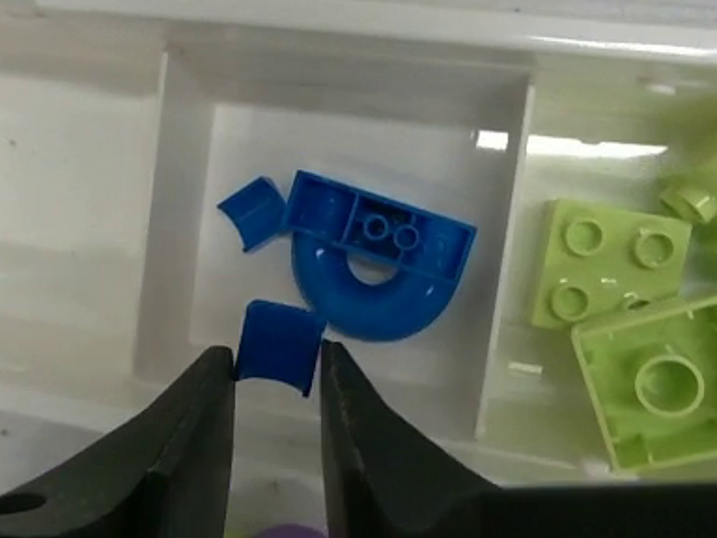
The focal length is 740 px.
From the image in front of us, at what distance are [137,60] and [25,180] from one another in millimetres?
62

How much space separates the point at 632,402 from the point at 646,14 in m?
0.10

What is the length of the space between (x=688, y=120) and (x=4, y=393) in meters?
0.17

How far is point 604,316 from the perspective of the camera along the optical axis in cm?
17.2

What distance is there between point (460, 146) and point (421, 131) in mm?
11

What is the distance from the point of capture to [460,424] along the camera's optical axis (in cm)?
18.7

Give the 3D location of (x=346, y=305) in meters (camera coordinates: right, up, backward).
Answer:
(-0.004, -0.010, -0.198)

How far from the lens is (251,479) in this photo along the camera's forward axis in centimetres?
22.4

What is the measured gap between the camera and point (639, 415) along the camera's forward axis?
161mm

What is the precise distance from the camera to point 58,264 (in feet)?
0.74

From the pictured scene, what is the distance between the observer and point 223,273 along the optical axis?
0.707ft

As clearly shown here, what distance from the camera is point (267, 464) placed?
0.728 feet

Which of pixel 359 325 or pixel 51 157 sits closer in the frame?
pixel 359 325

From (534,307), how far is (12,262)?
0.527 ft

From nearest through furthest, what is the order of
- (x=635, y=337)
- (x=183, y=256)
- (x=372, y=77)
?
(x=635, y=337) < (x=372, y=77) < (x=183, y=256)

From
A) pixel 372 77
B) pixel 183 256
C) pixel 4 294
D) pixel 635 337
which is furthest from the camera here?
pixel 4 294

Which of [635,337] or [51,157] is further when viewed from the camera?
[51,157]

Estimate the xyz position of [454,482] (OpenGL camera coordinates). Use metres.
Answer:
(0.010, -0.023, -0.080)

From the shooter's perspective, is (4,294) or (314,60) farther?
(4,294)

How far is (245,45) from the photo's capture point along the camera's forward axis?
16.7cm

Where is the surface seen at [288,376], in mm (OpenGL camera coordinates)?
(-14, -21, -147)

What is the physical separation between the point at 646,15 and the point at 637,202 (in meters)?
0.05

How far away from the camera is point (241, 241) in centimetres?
21.3
